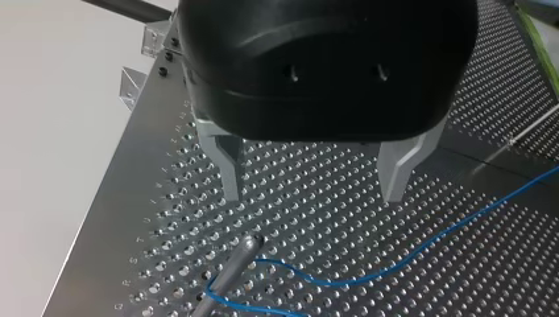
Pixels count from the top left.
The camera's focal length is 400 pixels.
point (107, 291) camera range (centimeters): 32
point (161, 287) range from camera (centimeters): 34
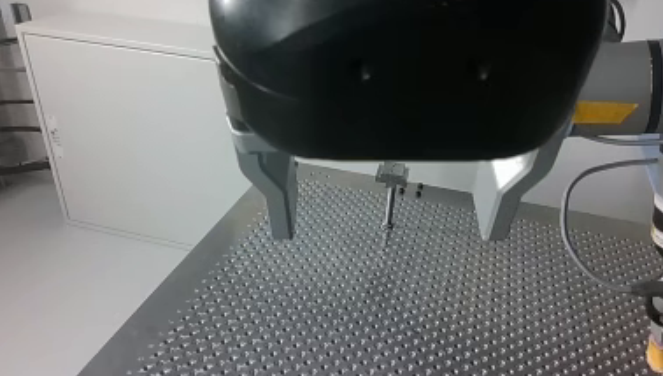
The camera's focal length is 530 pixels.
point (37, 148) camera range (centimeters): 219
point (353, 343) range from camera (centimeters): 62
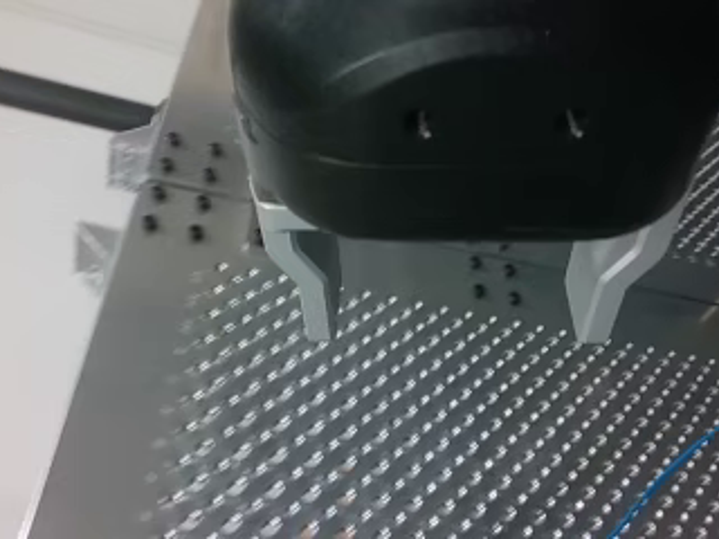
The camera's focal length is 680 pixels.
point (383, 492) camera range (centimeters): 39
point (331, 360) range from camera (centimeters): 44
